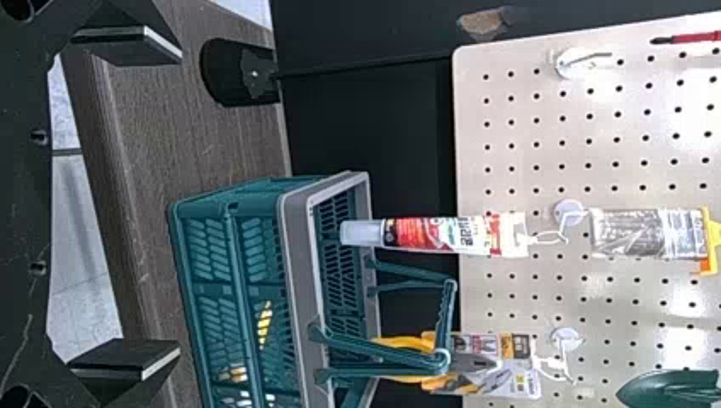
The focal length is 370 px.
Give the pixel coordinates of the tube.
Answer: (434, 235)
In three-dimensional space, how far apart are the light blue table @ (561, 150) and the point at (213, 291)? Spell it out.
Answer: Light blue table not found.
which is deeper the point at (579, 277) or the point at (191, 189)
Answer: The point at (579, 277).
